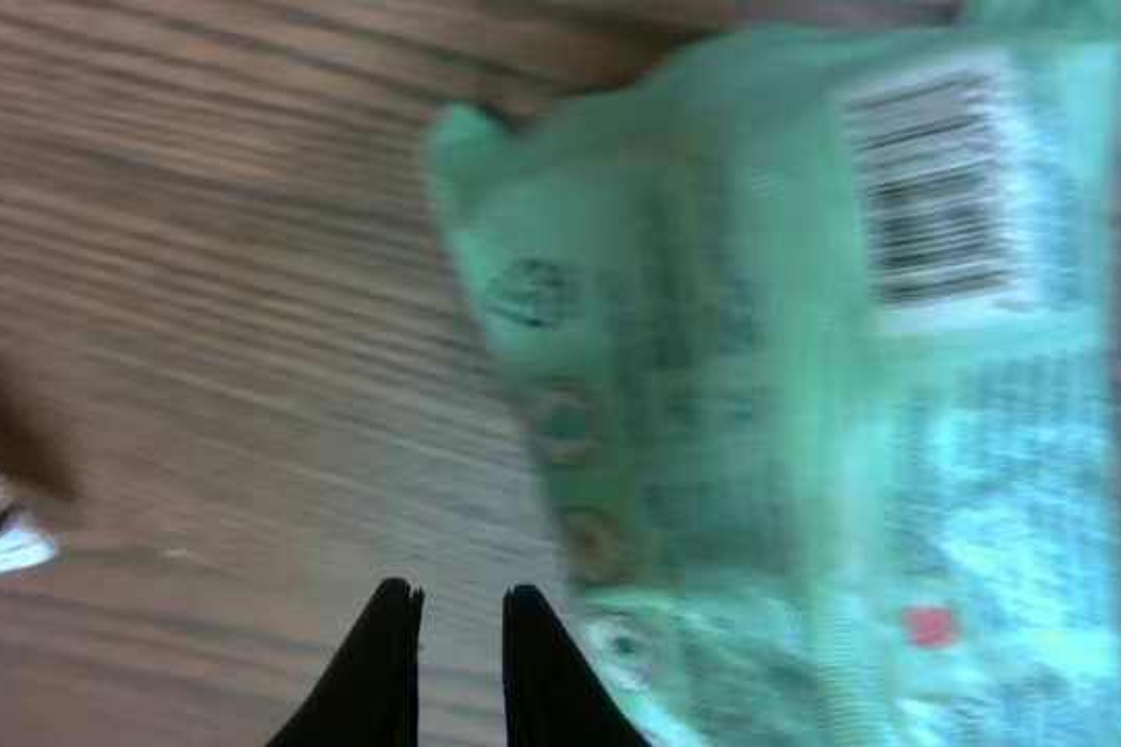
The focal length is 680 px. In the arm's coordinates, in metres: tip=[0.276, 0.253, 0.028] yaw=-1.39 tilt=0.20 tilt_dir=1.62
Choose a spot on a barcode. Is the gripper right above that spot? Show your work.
Barcode: at (945, 150)
Going straight down, the gripper lands at: (517, 482)
Offset right in the picture ≈ 0.049 m
Offset up in the picture ≈ 0.063 m
Picture right, in the arm's axes = (cos(yaw), sin(yaw)) = (cos(-1.39), sin(-1.39)) = (0.180, -0.984)
Picture up, in the arm's axes = (-sin(yaw), cos(yaw)) = (0.984, 0.180)
Move = offset right × picture right + offset up × picture up = 0.049 × (0.180, -0.984) + 0.063 × (0.984, 0.180) = (0.071, -0.037) m
Target = tip + move = (0.276, 0.253) + (0.071, -0.037) = (0.347, 0.216) m
Length of the move = √(0.071² + (-0.037)²) = 0.080 m
Lined up (within 0.02 m)? 0.080 ≥ 0.02, so no
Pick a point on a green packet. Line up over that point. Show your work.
Green packet: at (798, 395)
Going straight down, the gripper lands at: (517, 482)
Offset right in the picture ≈ 0.039 m
Offset up in the picture ≈ 0.034 m
Picture right, in the arm's axes = (cos(yaw), sin(yaw)) = (cos(-1.39), sin(-1.39)) = (0.180, -0.984)
Picture up, in the arm's axes = (-sin(yaw), cos(yaw)) = (0.984, 0.180)
Move = offset right × picture right + offset up × picture up = 0.039 × (0.180, -0.984) + 0.034 × (0.984, 0.180) = (0.040, -0.032) m
Target = tip + move = (0.276, 0.253) + (0.040, -0.032) = (0.316, 0.221) m
Length of the move = √(0.040² + (-0.032)²) = 0.051 m
Lined up before moving (within 0.02 m)? 0.051 ≥ 0.02, so no
